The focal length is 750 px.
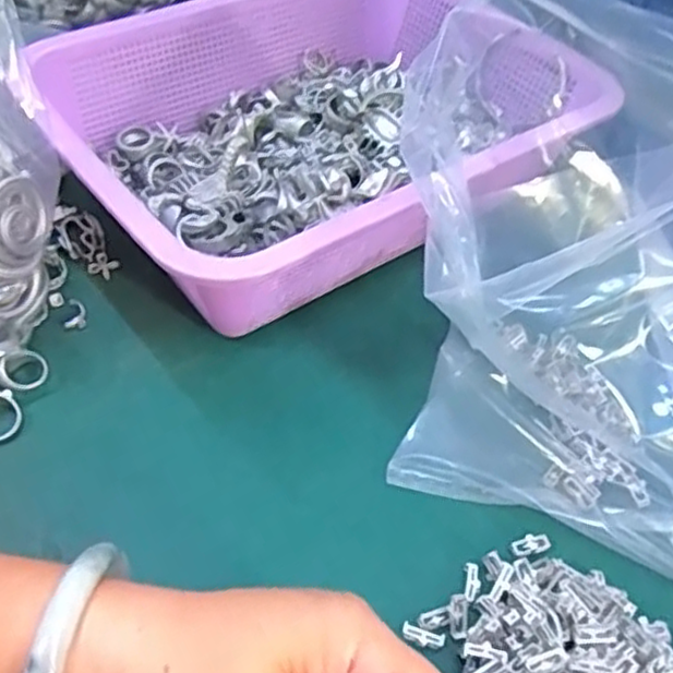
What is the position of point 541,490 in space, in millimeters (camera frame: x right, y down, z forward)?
(93, 70, 346)

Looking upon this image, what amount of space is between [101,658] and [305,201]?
269mm

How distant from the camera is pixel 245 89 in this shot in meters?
0.499

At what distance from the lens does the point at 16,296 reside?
1.154 feet

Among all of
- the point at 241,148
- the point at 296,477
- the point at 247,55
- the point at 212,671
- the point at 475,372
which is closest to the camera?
the point at 212,671

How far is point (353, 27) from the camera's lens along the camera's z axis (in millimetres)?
532

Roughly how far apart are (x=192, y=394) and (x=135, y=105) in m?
0.204

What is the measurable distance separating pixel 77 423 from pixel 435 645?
7.36 inches

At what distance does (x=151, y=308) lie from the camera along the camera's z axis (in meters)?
0.403

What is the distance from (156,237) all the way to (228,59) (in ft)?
0.706

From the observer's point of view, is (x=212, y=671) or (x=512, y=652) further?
(x=512, y=652)

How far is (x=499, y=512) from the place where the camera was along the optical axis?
0.338m

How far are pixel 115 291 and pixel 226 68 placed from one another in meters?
0.177

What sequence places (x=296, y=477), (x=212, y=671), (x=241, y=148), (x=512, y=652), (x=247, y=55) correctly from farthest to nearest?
(x=247, y=55) → (x=241, y=148) → (x=296, y=477) → (x=512, y=652) → (x=212, y=671)

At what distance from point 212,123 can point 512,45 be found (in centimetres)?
19.9

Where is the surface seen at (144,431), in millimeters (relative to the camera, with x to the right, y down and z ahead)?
(-90, 45, 351)

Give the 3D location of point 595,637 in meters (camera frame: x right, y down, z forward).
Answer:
(0.098, 0.115, 0.291)

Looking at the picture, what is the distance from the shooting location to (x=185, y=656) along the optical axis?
0.686 ft

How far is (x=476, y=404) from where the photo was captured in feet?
1.218

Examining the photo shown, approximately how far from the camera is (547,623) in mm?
294

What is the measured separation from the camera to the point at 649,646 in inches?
11.41

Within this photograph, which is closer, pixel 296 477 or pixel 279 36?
pixel 296 477

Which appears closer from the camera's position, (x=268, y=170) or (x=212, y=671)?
(x=212, y=671)
